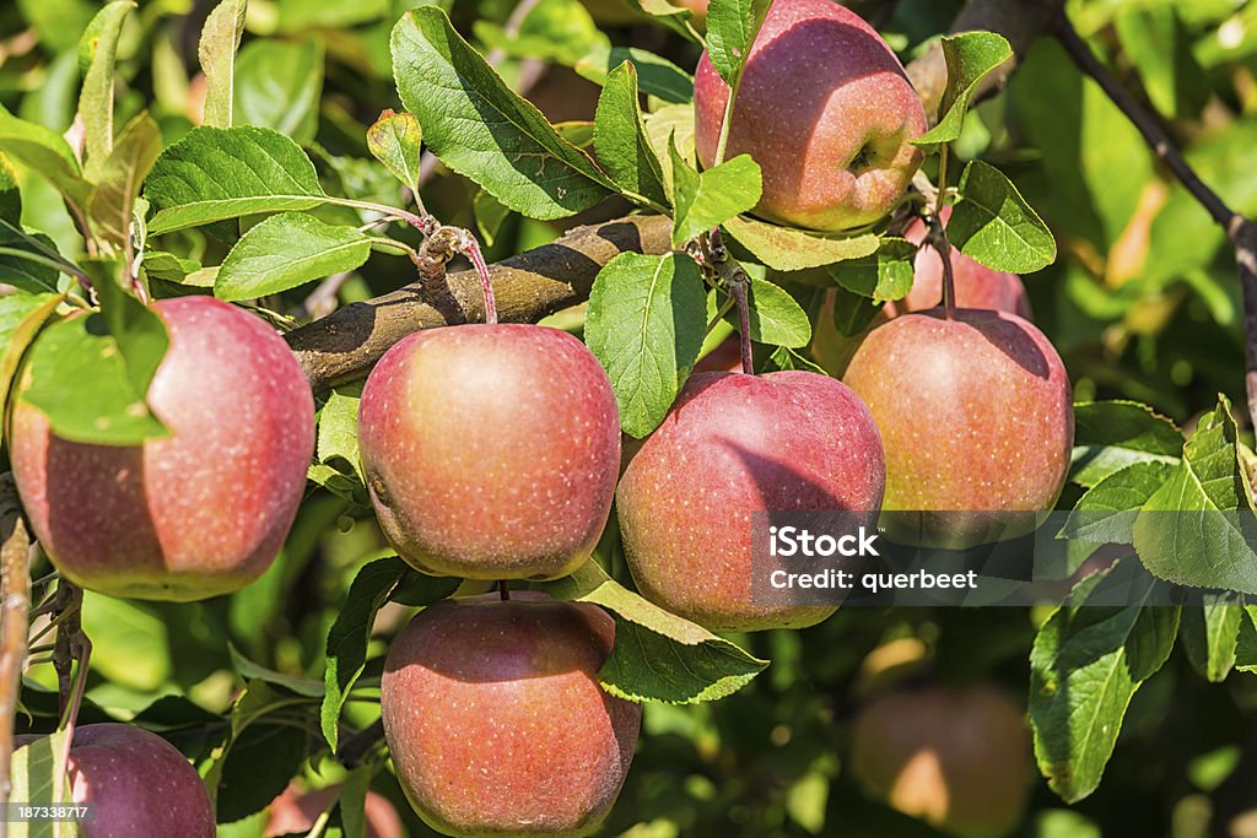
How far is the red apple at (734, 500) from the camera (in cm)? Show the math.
Edge pixels: (615, 500), (882, 500)
Physical span ≈ 7.3 cm
Apparent span = 882 − 615 = 267 px
Focal length ≈ 4460 px
Distance from the camera = focal length × physical span / apparent span = 4460 × 7.3 / 267 = 121.9 cm
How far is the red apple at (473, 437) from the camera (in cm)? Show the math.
Edge pixels: (358, 448), (621, 448)
Physical span ≈ 6.9 cm
Apparent span = 621 − 358 = 263 px
Distance from the camera = focal length × physical span / apparent span = 4460 × 6.9 / 263 = 117.0 cm
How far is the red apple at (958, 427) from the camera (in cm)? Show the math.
Edge pixels: (958, 308), (958, 549)
Physical span ≈ 6.8 cm
Apparent span = 549 − 308 = 241 px
Distance from the camera = focal length × physical span / apparent span = 4460 × 6.8 / 241 = 125.8 cm
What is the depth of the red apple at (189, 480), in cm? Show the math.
Edge pixels: (9, 442), (315, 442)
Physical span ≈ 7.8 cm
Apparent span = 315 − 9 = 306 px
Distance from the camera = focal length × physical span / apparent span = 4460 × 7.8 / 306 = 113.7 cm
